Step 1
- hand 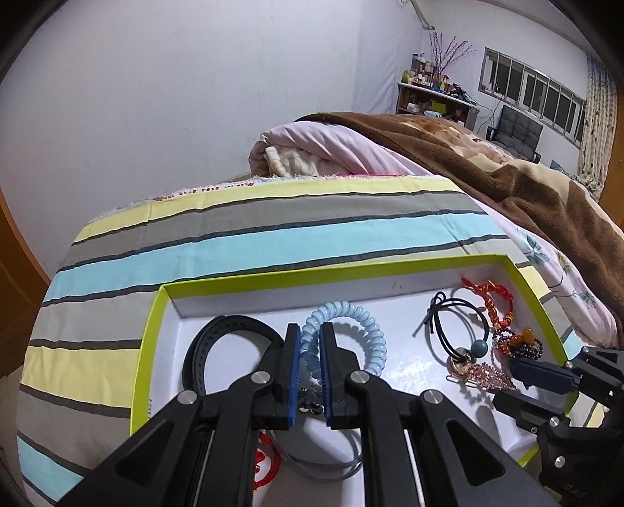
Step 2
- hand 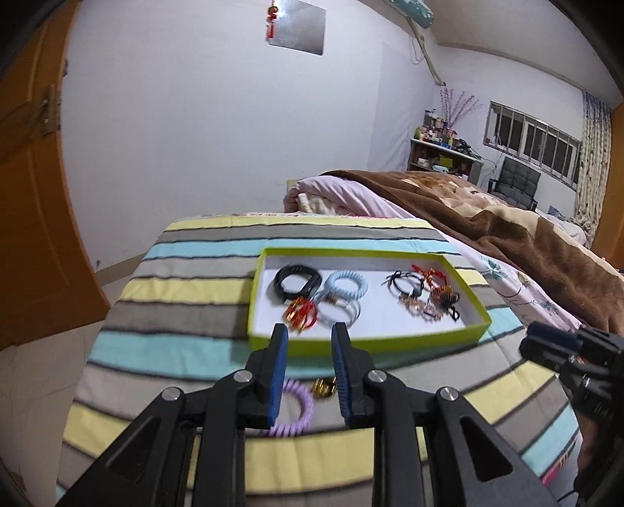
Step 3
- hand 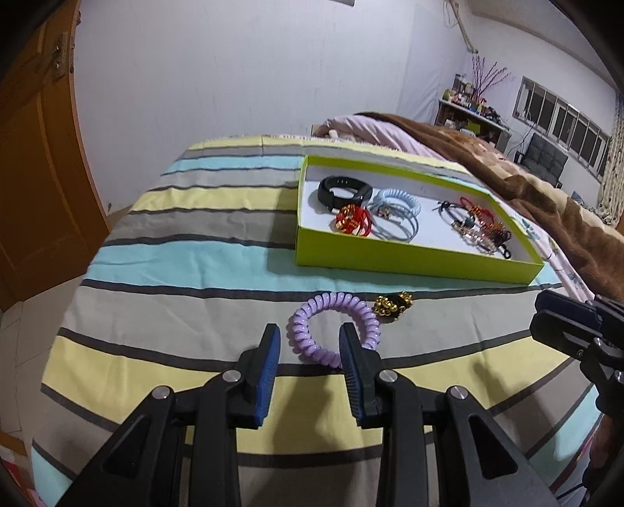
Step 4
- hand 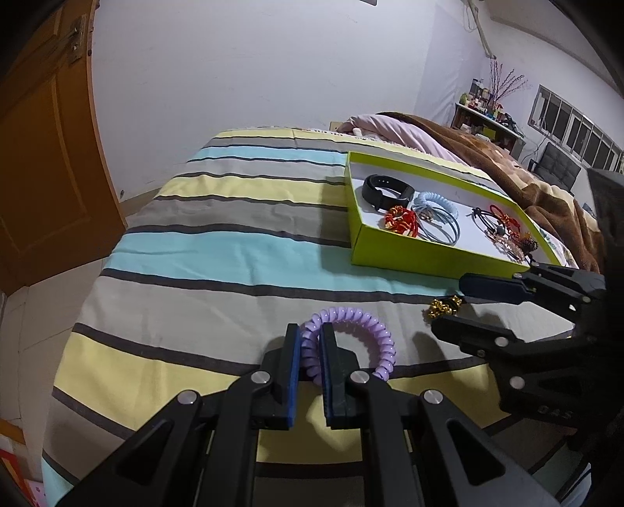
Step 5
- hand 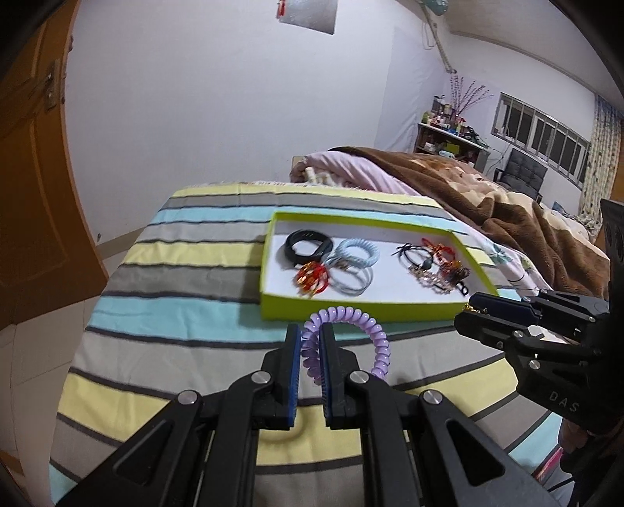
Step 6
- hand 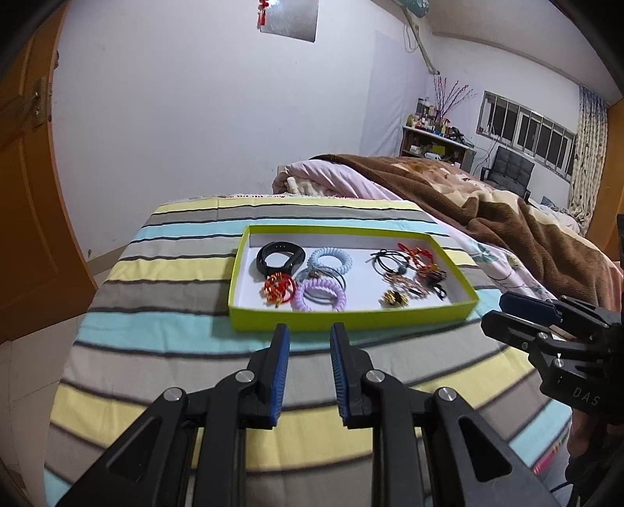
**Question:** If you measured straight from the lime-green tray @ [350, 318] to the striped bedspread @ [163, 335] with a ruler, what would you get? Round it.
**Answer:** 18 centimetres

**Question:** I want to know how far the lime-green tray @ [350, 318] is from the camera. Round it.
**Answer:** 21 centimetres

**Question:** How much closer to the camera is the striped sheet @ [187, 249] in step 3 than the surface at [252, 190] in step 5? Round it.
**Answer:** 25 centimetres

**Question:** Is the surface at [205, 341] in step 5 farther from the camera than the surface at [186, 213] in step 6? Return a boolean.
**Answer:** false

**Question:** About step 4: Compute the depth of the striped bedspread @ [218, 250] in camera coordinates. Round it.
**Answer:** 16 centimetres

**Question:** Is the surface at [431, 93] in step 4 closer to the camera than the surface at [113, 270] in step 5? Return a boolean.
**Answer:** false

